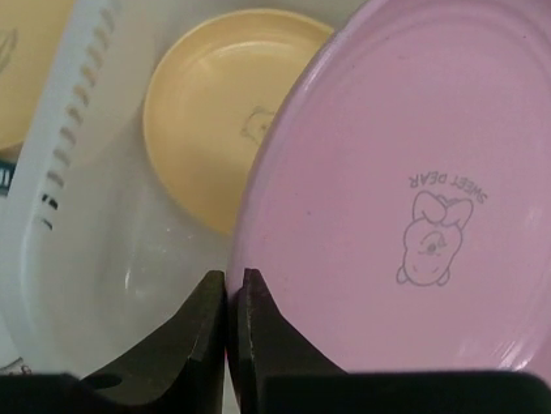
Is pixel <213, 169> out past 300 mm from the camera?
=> Yes
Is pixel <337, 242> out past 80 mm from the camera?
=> Yes
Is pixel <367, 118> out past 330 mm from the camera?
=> No
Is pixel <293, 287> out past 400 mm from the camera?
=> No
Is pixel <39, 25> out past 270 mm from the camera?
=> Yes
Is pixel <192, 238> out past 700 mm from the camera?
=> No
